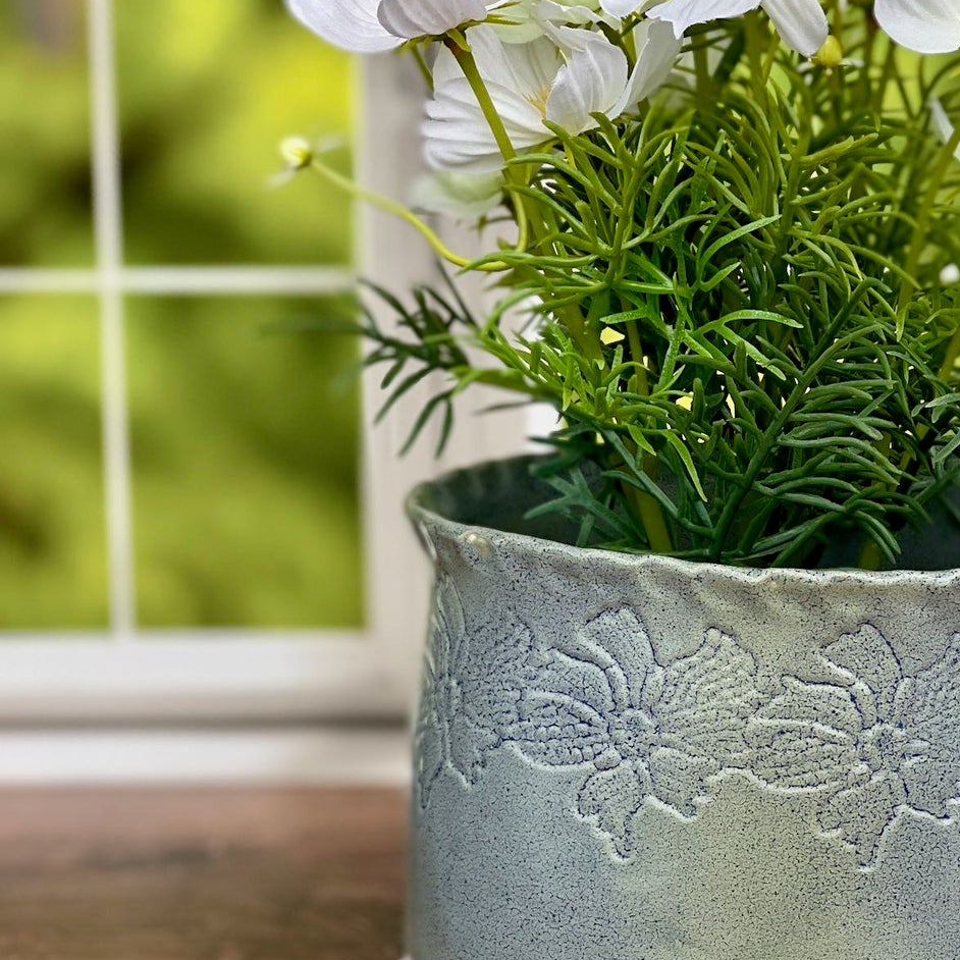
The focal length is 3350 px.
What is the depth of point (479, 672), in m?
0.721
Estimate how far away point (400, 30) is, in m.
0.691
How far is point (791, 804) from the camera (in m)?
0.697
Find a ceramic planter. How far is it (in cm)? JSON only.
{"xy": [764, 808], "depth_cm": 69.7}
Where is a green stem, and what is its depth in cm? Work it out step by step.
Position in the image: (513, 192)
Endpoints: (455, 35), (588, 357)
Apparent size = sqrt((588 - 455)^2 + (357 - 35)^2) = 348 px
Physical size ≈ 7.6 cm
Distance from the camera = focal length * physical size / apparent size = 3350 * 7.6 / 348 = 73.2 cm
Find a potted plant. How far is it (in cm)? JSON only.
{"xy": [758, 465], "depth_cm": 70.3}
